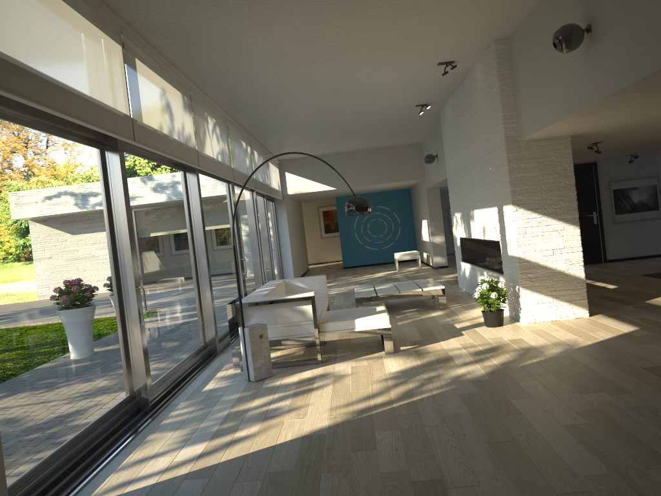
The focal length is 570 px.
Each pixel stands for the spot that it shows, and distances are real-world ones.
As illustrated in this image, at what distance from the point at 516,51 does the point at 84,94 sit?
426 cm

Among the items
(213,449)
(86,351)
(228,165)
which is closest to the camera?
(213,449)

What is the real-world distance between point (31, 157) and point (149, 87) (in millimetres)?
1760

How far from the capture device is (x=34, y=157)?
3452 millimetres

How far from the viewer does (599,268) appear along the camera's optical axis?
10.2m

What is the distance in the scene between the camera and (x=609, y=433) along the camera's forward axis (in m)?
3.05

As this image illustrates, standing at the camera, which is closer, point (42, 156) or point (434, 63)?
point (42, 156)

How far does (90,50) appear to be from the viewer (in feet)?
12.6

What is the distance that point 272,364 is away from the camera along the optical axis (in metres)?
5.41

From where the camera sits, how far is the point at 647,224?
10983mm

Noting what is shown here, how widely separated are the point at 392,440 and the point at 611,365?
2014mm

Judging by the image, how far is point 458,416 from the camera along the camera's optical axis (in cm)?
356

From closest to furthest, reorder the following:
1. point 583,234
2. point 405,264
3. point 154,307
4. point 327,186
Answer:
point 154,307, point 583,234, point 327,186, point 405,264

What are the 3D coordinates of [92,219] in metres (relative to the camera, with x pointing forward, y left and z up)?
(4.13, 1.72, 0.15)

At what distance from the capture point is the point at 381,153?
1383cm

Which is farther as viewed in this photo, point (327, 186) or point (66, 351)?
point (327, 186)

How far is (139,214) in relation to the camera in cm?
481

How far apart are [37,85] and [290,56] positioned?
318 cm

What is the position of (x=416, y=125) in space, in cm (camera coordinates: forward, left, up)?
(1107, -165, 222)

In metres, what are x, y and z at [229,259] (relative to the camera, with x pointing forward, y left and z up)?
(7.64, 1.35, -0.26)

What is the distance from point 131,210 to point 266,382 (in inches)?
72.1

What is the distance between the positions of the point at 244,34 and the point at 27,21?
2.28m
